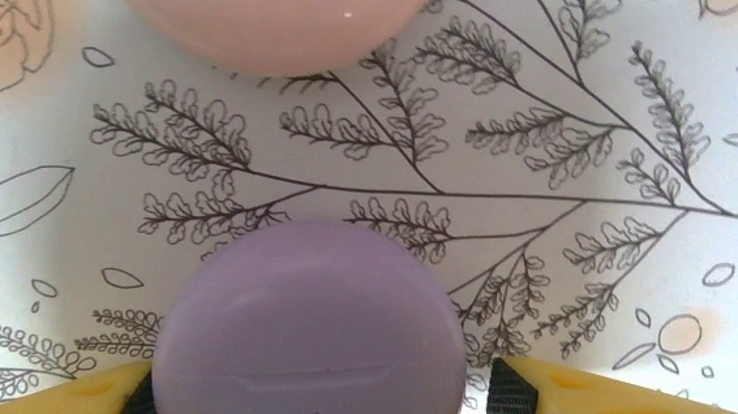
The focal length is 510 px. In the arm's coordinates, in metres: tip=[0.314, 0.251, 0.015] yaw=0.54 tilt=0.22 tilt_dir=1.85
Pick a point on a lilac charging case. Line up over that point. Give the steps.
Lilac charging case: pixel (310, 362)
Spot straight below the gripper: (331, 383)
Error right in the image ≈ -0.004 m
Error up in the image ≈ 0.014 m
Image right, in the arm's axes = (cos(yaw), sin(yaw)) = (cos(0.54), sin(0.54)) = (0.858, 0.514)
Image up, in the arm's axes = (-sin(yaw), cos(yaw)) = (-0.514, 0.858)
Move = error right * image right + error up * image up = -0.004 * (0.858, 0.514) + 0.014 * (-0.514, 0.858) = (-0.011, 0.010) m
New position = tip + move = (0.314, 0.251) + (-0.011, 0.010) = (0.303, 0.261) m
Distance to move = sqrt((-0.011)^2 + 0.010^2) = 0.015 m
Lined up before the move (within 0.02 m)? 0.015 < 0.02, so yes
